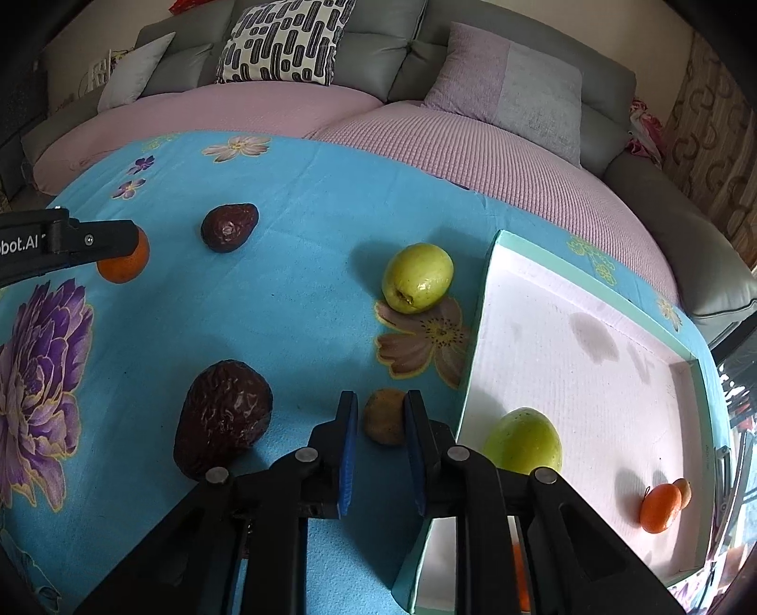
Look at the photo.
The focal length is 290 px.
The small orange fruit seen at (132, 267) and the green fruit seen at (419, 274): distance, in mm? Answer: That's roughly 162 mm.
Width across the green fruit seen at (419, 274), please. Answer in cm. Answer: I'd estimate 4.6 cm.
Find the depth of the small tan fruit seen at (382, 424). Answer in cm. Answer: The depth is 11.7 cm.
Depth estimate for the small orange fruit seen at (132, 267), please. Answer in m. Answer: I'd say 0.114 m.
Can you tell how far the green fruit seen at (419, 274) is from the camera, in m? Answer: I'd say 0.155 m.
